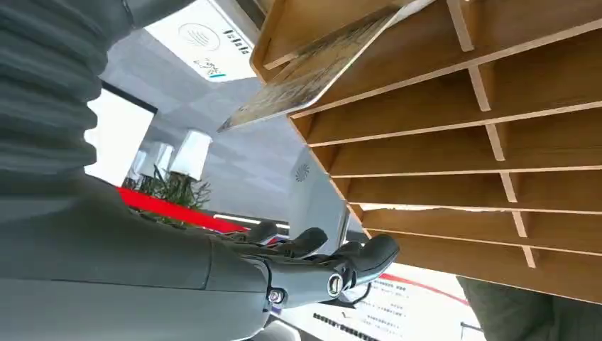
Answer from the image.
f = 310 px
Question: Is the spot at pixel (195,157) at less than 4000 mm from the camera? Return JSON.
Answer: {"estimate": true}

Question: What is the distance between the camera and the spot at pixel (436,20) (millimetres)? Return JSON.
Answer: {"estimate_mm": 119}

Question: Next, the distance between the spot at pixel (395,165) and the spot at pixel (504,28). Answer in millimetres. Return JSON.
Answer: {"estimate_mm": 81}

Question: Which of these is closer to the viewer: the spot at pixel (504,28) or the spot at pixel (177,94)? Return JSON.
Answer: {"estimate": "spot at pixel (504,28)"}

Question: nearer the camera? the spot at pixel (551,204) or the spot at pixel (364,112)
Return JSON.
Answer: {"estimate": "spot at pixel (551,204)"}

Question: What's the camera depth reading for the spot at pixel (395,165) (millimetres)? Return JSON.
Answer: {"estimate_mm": 164}

